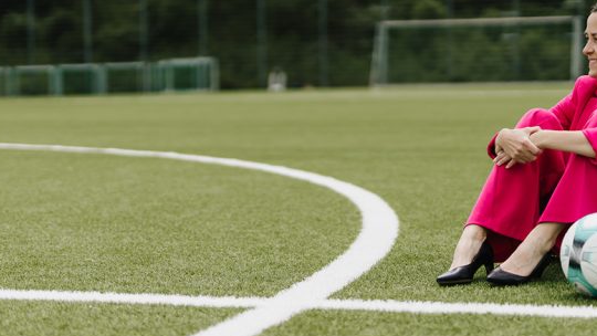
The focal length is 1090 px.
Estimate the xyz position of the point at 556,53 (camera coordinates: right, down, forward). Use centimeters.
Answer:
(687, -305, 2894)

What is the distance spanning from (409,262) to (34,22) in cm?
3129

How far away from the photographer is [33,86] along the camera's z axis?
32.8 meters

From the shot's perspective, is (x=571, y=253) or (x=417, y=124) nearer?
(x=571, y=253)

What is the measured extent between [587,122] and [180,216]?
2.20 meters

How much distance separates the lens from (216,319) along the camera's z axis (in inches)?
117

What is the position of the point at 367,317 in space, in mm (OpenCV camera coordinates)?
(186, 402, 2950)

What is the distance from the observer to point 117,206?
18.6ft

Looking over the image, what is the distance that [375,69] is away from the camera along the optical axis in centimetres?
3133

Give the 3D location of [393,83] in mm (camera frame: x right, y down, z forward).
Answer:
(2640, -2363, 30382)

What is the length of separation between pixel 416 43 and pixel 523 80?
11.4 feet

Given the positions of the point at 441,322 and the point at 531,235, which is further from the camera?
the point at 531,235

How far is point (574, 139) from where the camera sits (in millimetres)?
3293

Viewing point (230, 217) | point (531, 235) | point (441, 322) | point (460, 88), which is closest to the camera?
point (441, 322)

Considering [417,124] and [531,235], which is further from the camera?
[417,124]

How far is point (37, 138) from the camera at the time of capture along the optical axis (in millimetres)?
11410

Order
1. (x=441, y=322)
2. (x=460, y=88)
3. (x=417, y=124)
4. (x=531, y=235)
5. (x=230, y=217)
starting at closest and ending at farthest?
(x=441, y=322), (x=531, y=235), (x=230, y=217), (x=417, y=124), (x=460, y=88)

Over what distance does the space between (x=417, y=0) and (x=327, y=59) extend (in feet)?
10.4

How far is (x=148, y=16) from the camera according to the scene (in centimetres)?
3359

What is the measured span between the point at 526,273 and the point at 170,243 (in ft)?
5.13

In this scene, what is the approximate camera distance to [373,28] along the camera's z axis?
106 feet

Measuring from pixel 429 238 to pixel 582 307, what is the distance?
146cm

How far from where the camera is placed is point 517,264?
3395mm
